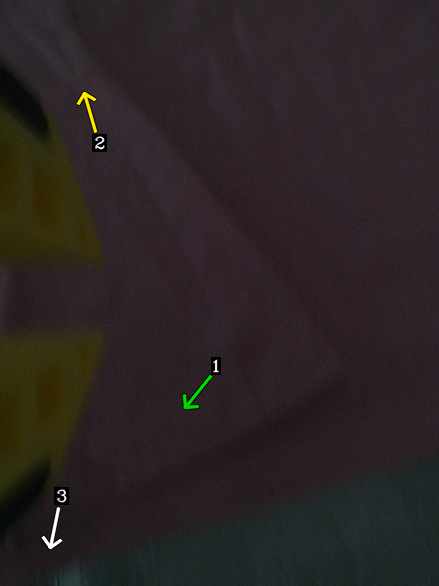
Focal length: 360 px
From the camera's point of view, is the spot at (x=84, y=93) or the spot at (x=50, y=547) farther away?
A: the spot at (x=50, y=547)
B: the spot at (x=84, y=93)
B

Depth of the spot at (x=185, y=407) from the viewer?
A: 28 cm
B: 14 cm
B

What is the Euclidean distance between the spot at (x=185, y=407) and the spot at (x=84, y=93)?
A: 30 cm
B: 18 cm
B

